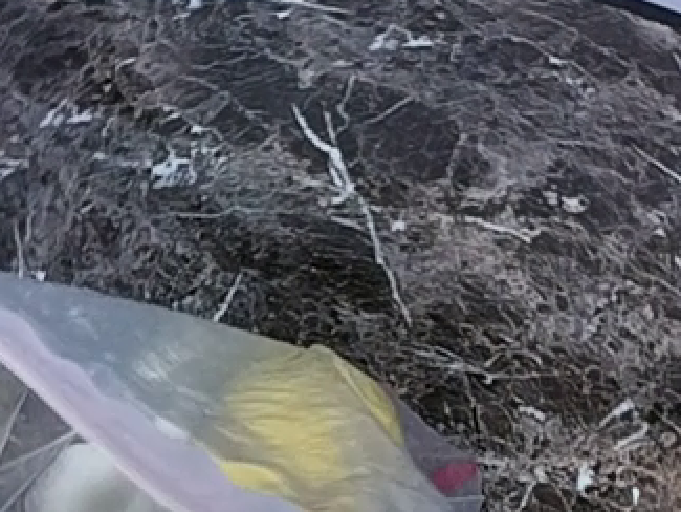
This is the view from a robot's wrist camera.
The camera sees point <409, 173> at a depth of forty-five centimetres.
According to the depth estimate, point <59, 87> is fifty-two centimetres from the camera.
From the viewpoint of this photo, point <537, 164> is forty-four centimetres away.
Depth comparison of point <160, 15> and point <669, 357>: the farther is point <160, 15>.
